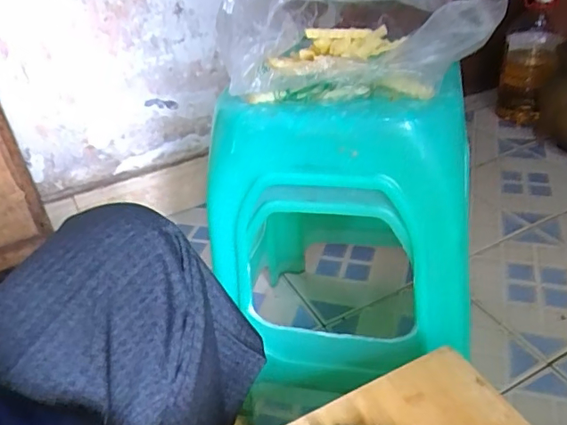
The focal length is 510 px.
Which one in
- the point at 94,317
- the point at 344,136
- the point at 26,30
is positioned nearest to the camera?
the point at 94,317

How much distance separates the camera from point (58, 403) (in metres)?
0.336

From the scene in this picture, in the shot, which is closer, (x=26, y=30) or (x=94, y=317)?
(x=94, y=317)

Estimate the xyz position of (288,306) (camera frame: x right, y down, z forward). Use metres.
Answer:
(0.009, 0.170, 0.932)

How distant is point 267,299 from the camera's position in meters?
0.936

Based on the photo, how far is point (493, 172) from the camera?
1.208 meters

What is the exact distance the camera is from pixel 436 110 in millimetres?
475

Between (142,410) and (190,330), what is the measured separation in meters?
0.068

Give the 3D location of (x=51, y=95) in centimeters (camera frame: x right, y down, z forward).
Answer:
(-44.0, -22.2, 96.3)

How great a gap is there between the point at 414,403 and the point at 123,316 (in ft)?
0.901

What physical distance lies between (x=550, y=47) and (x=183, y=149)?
3.151 ft

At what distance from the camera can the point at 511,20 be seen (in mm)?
1271

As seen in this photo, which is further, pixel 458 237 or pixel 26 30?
pixel 26 30

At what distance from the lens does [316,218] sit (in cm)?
87.6

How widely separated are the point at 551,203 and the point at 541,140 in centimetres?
27.6

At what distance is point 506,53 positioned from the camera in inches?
52.95

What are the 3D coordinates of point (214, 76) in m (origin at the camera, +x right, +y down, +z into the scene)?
(-0.149, -0.296, 1.091)

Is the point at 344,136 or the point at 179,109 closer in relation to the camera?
the point at 344,136

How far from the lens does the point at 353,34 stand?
1.763 feet

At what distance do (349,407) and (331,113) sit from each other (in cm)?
27.4

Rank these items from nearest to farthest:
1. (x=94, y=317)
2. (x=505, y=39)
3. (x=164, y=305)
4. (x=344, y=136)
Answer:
(x=94, y=317) → (x=164, y=305) → (x=344, y=136) → (x=505, y=39)

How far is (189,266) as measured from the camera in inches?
16.12

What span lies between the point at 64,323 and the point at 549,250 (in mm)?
891
